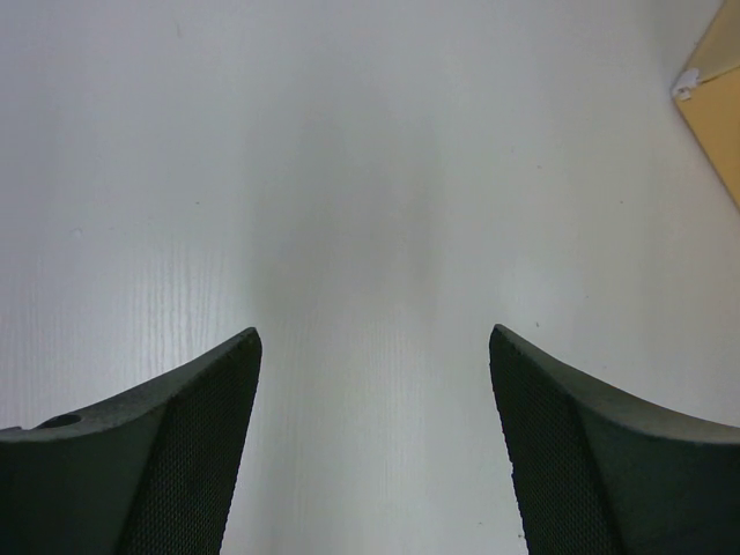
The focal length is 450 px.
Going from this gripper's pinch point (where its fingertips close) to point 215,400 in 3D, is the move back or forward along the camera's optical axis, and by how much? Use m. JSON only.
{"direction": "back", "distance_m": 0.041}

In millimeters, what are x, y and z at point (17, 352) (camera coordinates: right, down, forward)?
(-232, 47, 290)

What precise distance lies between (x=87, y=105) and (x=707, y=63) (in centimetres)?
51.3

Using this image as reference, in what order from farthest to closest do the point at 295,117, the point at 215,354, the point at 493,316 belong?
the point at 493,316
the point at 295,117
the point at 215,354

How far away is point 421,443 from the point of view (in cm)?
36.6

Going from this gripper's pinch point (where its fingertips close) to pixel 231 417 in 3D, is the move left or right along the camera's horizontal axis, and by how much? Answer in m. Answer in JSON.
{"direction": "left", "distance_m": 0.037}

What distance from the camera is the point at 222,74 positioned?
1.058 feet

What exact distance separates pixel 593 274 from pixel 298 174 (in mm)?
276

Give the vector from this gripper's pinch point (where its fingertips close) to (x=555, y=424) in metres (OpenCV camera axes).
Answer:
(0.038, 0.011, -0.057)

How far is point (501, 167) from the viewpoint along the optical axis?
385mm

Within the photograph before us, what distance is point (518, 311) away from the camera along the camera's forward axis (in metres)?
0.39

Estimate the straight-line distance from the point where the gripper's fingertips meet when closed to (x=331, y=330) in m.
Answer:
0.20

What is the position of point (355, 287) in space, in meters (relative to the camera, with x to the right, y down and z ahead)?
(-0.016, 0.006, 0.350)

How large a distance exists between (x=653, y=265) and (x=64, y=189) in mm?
493

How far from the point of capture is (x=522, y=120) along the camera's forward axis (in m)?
0.39

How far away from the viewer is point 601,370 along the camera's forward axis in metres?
0.41

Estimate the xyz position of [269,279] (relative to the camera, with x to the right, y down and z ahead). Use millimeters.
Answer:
(-78, 0, 333)

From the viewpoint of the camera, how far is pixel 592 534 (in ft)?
0.26

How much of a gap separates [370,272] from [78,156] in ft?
0.71

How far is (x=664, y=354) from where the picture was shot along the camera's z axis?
435mm

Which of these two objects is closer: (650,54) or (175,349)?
(175,349)

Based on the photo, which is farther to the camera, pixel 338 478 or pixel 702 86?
pixel 702 86

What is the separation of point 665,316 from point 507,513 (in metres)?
0.24

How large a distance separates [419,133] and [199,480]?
1.047 feet

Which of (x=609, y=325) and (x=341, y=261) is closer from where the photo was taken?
(x=341, y=261)

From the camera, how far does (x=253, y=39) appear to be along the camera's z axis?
0.33 m

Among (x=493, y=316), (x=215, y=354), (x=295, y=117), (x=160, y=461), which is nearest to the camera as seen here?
(x=160, y=461)
